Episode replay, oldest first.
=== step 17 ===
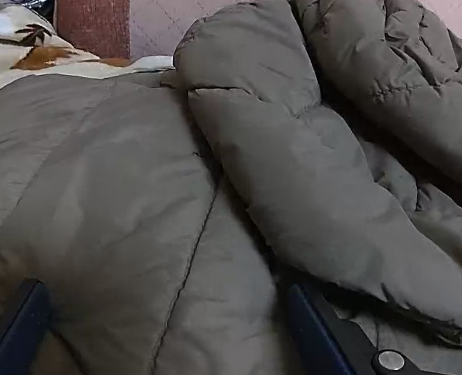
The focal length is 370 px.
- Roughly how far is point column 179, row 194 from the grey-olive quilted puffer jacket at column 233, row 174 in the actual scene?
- 2.0 centimetres.
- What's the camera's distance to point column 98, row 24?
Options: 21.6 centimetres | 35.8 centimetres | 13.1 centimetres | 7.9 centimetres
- 35.8 centimetres
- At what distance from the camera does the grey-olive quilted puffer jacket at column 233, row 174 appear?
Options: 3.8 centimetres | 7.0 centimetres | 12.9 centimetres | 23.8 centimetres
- 12.9 centimetres
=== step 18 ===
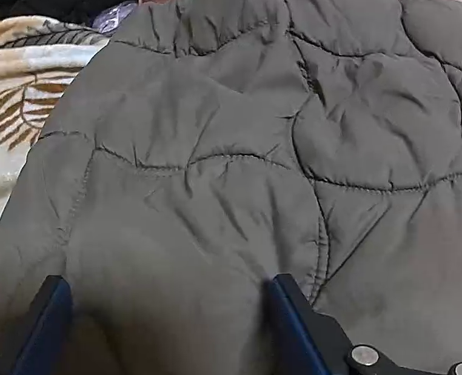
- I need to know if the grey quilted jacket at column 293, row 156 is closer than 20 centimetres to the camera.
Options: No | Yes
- Yes
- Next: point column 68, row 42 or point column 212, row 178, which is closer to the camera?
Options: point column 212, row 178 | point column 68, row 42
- point column 212, row 178
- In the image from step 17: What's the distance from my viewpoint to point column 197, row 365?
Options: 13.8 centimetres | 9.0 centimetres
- 9.0 centimetres
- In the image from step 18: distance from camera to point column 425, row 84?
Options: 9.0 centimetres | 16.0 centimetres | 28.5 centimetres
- 16.0 centimetres
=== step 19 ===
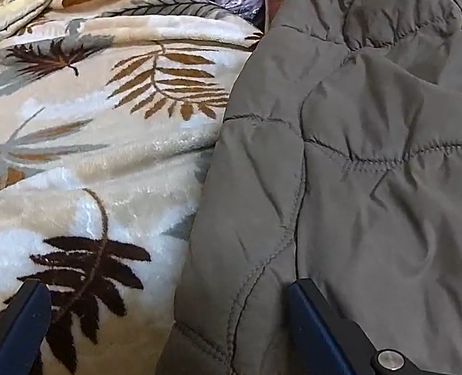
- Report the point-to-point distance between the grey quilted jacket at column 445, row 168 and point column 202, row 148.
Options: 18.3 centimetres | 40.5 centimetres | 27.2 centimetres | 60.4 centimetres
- 18.3 centimetres
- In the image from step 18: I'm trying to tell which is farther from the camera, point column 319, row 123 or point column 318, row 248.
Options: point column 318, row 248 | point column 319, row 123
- point column 319, row 123
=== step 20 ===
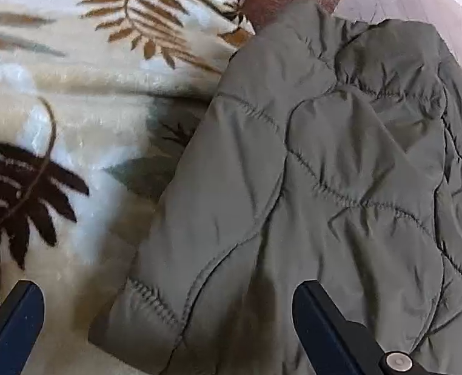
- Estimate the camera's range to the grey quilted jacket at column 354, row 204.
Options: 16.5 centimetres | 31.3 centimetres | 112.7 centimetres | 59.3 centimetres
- 16.5 centimetres
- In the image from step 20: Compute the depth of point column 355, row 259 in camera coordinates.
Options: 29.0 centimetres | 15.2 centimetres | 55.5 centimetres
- 15.2 centimetres
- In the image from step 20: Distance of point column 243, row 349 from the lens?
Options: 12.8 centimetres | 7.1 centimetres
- 12.8 centimetres
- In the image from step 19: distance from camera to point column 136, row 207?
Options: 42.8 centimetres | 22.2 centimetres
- 22.2 centimetres
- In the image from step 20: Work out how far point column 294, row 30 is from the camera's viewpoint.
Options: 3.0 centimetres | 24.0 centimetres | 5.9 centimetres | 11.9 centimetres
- 24.0 centimetres
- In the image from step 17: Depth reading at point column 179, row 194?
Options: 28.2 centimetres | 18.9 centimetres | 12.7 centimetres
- 12.7 centimetres
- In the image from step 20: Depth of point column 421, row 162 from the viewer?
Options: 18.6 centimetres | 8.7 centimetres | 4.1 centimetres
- 18.6 centimetres
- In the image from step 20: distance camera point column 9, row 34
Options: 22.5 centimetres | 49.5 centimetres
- 22.5 centimetres
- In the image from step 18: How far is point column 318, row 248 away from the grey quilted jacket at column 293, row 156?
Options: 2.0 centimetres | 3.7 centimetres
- 3.7 centimetres
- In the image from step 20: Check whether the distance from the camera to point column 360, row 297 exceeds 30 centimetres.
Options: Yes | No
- No
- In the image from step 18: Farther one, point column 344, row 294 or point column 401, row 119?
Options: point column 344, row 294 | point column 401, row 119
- point column 401, row 119
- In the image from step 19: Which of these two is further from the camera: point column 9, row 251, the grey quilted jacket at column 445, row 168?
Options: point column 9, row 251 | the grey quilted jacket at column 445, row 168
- point column 9, row 251
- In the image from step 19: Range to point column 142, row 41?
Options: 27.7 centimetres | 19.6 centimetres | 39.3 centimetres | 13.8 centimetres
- 39.3 centimetres
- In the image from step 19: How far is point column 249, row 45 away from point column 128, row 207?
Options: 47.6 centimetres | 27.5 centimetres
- 27.5 centimetres
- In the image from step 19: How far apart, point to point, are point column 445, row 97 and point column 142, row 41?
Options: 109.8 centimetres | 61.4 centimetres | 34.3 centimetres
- 34.3 centimetres
